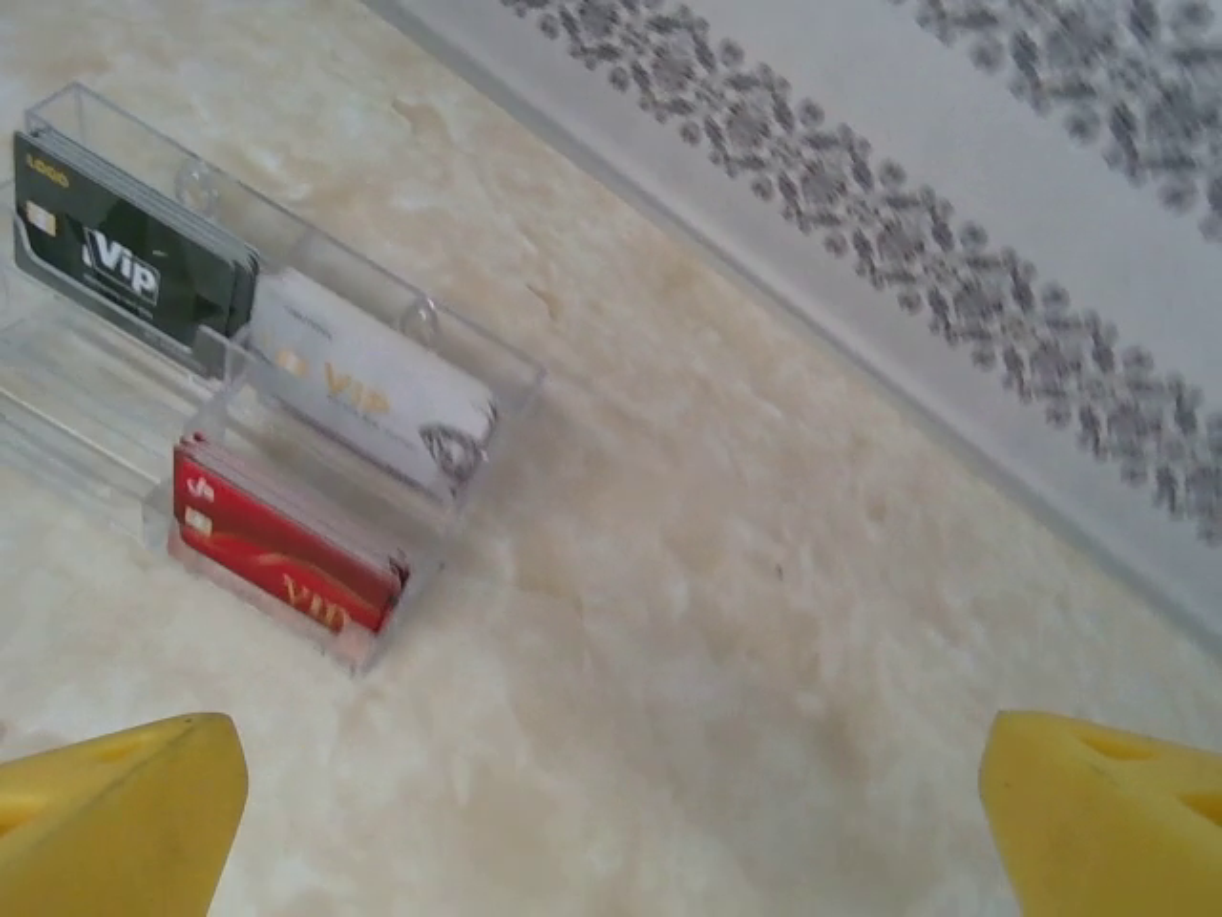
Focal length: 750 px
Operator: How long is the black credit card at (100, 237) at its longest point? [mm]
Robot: 95 mm
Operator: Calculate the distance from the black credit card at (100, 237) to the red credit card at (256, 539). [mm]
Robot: 118 mm
